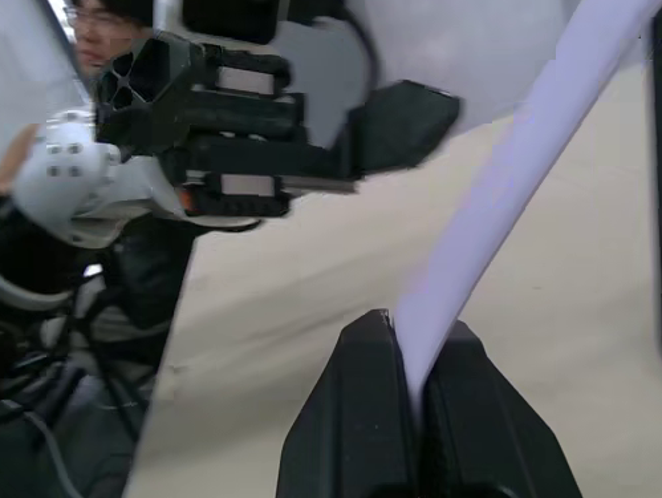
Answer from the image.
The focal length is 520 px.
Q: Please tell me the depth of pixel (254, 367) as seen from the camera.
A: 13.8 in
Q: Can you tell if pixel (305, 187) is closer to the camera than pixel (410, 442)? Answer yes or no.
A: no
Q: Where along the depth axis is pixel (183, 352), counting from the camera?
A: 16.0 in
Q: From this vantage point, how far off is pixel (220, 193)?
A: 7.2 in
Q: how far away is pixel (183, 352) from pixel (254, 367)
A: 3.3 in
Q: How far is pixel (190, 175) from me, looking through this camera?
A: 7.0 in
